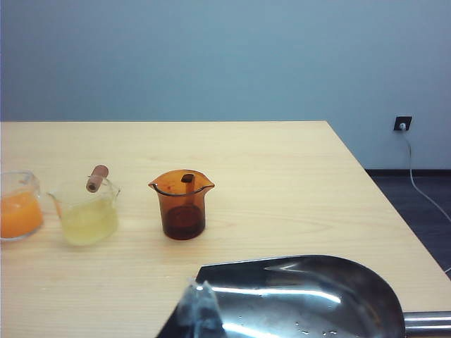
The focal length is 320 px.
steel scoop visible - yes
